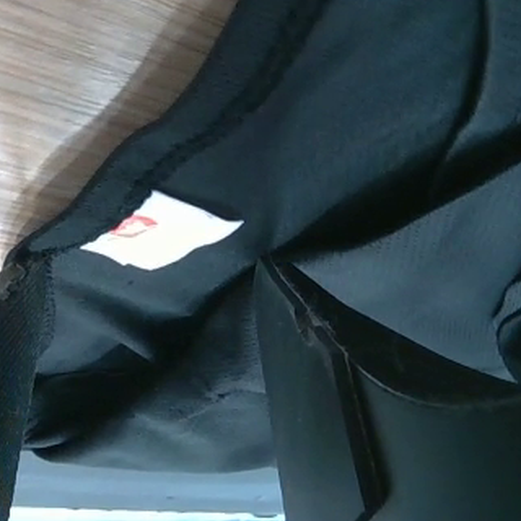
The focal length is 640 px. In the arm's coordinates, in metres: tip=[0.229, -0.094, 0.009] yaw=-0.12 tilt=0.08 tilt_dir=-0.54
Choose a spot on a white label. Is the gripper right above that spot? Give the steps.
White label: pixel (168, 228)
Spot straight below the gripper: (153, 265)
Offset right in the image ≈ 0.004 m
Offset up in the image ≈ 0.020 m
Image right, in the arm's axes = (cos(yaw), sin(yaw)) = (cos(-0.12), sin(-0.12)) = (0.993, -0.120)
Image up, in the arm's axes = (-sin(yaw), cos(yaw)) = (0.120, 0.993)
Move = offset right × image right + offset up × image up = 0.004 × (0.993, -0.120) + 0.020 × (0.120, 0.993) = (0.006, 0.019) m
Target = tip + move = (0.229, -0.094) + (0.006, 0.019) = (0.235, -0.075) m
Distance to move = √(0.006² + 0.019²) = 0.01992 m
Lined up (within 0.02 m)? 0.01992 < 0.02, so yes
